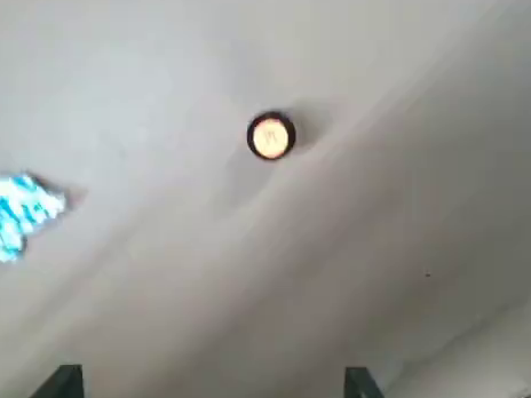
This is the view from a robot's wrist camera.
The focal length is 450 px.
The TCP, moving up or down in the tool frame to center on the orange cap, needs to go 0.100 metres up.
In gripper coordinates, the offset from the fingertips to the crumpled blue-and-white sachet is 0.263 metres to the left, 0.026 metres up and 0.342 metres forward.
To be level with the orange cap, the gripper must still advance 0.239 metres.
